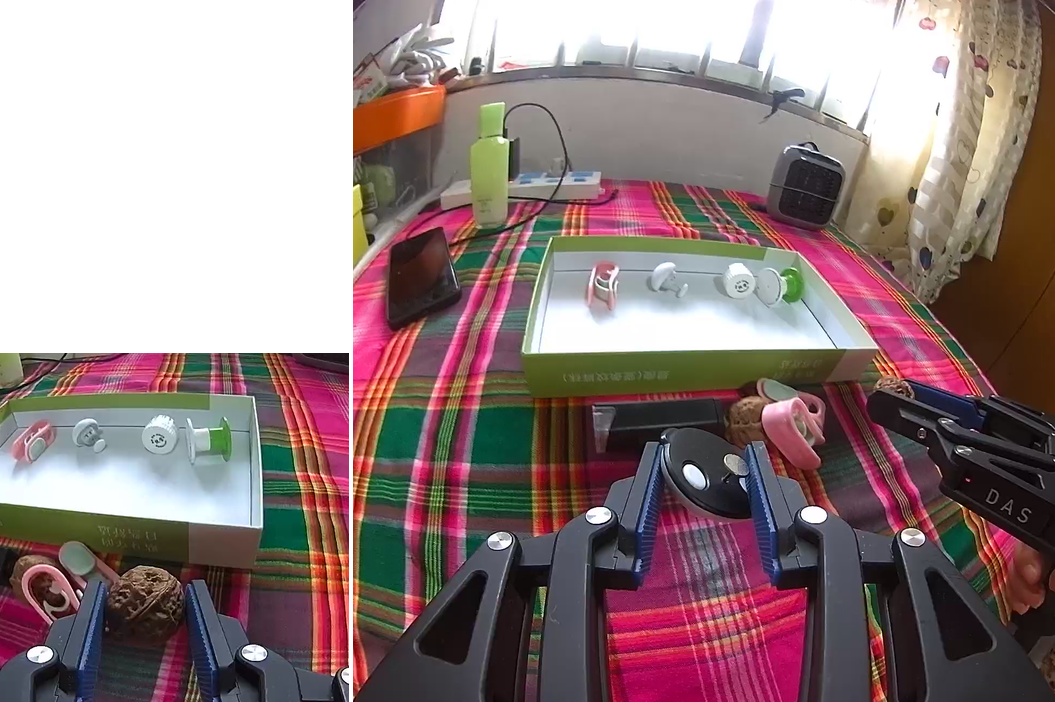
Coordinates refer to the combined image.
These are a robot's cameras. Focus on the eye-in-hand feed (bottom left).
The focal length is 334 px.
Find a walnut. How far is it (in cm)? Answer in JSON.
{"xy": [145, 603], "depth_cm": 10.9}
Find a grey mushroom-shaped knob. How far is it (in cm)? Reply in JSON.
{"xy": [88, 434], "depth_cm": 27.7}
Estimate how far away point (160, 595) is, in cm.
11.0
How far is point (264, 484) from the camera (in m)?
0.23
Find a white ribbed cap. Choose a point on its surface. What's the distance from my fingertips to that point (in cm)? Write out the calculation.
Where the fingertips would meet: at (145, 599), depth ≈ 12.9 cm
White ribbed cap: at (160, 434), depth ≈ 25.6 cm
Forward = object depth - fingertip depth = 25.6 - 12.9 = 12.7 cm
Right of the fingertips ≈ 1.4 cm
Down from the fingertips ≈ -9.3 cm
Total distance = √(forward² + right² + down²) = √(12.7² + 1.4² + (-9.3)²) = 15.8 cm
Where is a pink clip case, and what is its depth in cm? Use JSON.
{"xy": [35, 439], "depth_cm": 28.3}
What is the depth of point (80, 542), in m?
0.19
